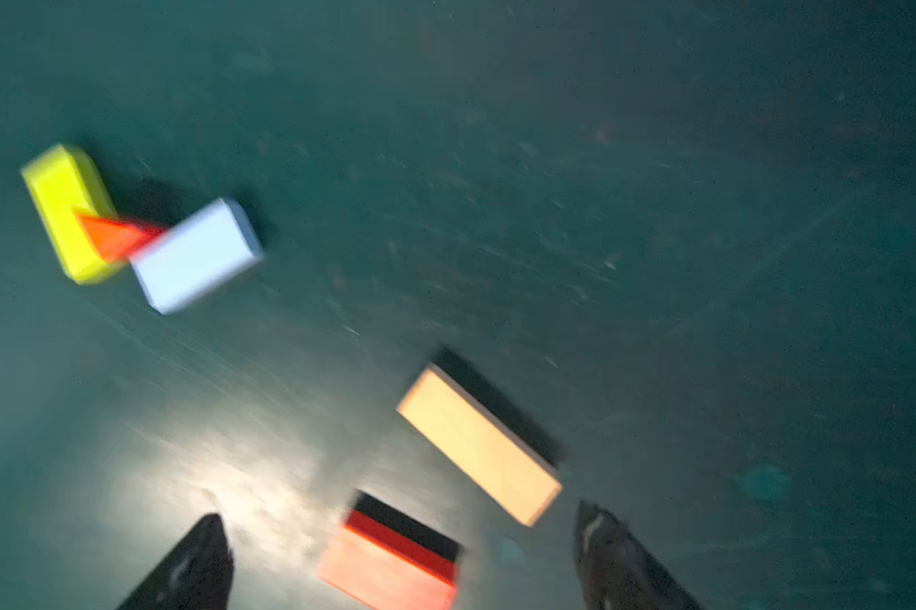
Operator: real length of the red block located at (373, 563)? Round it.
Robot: approximately 0.06 meters
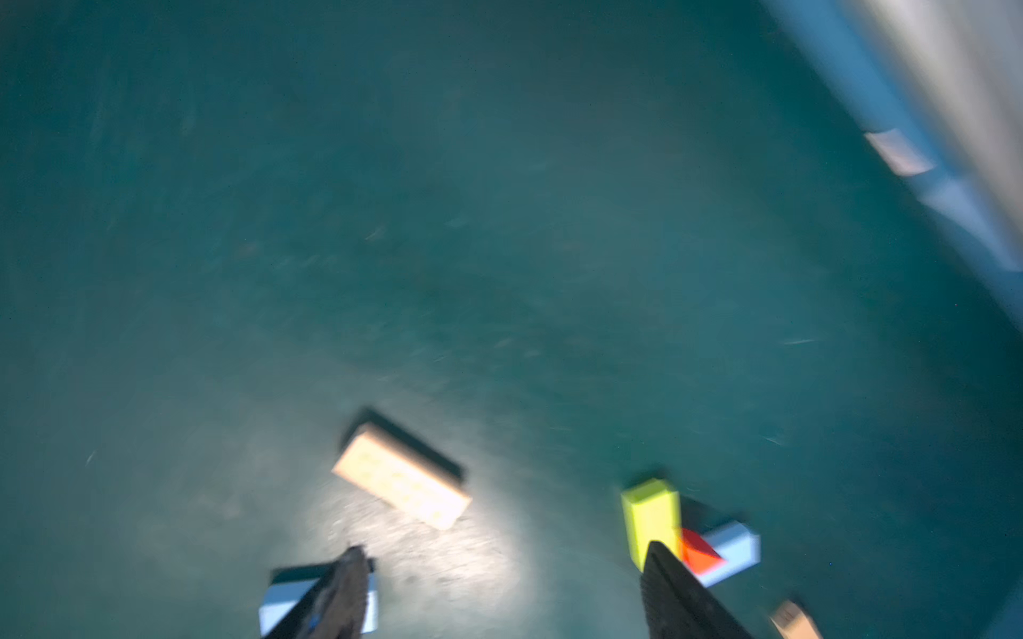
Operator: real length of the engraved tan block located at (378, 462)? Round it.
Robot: approximately 0.08 meters
